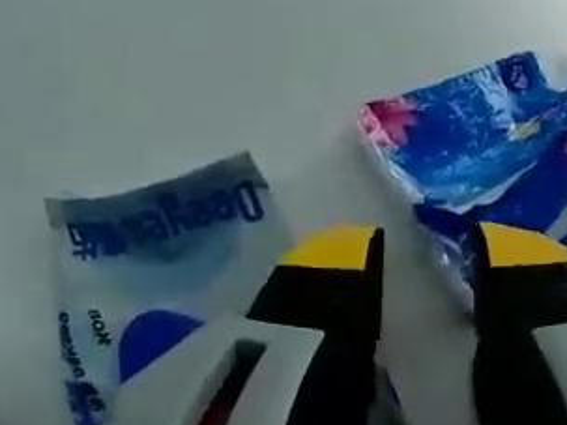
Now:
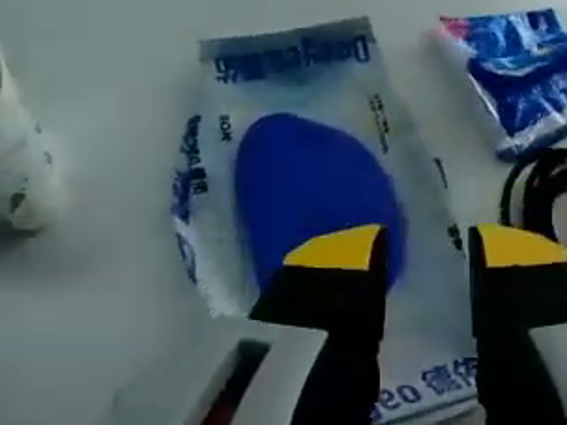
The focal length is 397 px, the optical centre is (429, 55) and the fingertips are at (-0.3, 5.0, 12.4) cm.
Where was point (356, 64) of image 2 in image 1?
[245, 224]
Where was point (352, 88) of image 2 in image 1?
[244, 263]
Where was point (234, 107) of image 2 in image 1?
[103, 297]
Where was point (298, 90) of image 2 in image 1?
[173, 270]
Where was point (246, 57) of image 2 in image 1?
[99, 225]
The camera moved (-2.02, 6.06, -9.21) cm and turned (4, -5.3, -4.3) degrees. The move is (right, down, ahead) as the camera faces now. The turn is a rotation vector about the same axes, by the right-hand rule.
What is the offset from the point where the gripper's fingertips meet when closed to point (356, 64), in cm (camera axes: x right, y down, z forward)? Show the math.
Match in image 1: (245, 224)
Lens distortion: too large to triangulate
Depth by eye: about 21.8 cm
Right of the camera = (x - centre x) * depth / focal length = (356 - 429) * 21.8 / 397 = -4.0 cm
Down from the camera = (y - centre y) * depth / focal length = (64 - 55) * 21.8 / 397 = 0.5 cm
From the fingertips = (right, down, depth) - fingertips = (-4.0, 0.5, 21.8) - (-0.3, 5.0, 12.4) = (-3.7, -4.5, 9.4) cm
Is that point where the fingertips would close? no
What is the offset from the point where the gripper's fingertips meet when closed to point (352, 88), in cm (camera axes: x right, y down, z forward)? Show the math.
Match in image 1: (244, 263)
Lens distortion: too large to triangulate
Depth by eye: about 21.1 cm
Right of the camera = (x - centre x) * depth / focal length = (352 - 429) * 21.1 / 397 = -4.1 cm
Down from the camera = (y - centre y) * depth / focal length = (88 - 55) * 21.1 / 397 = 1.8 cm
From the fingertips = (right, down, depth) - fingertips = (-4.1, 1.8, 21.1) - (-0.3, 5.0, 12.4) = (-3.8, -3.2, 8.7) cm
Is that point where the fingertips would close? no
